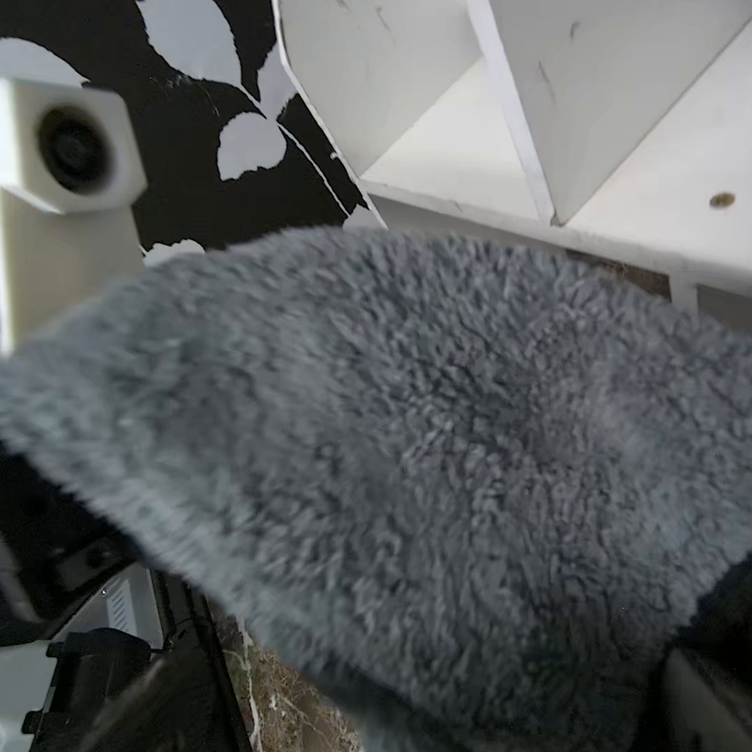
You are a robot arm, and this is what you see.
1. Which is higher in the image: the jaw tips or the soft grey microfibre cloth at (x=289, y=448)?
the soft grey microfibre cloth at (x=289, y=448)
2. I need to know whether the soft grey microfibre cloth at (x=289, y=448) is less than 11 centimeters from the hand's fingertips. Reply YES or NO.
YES
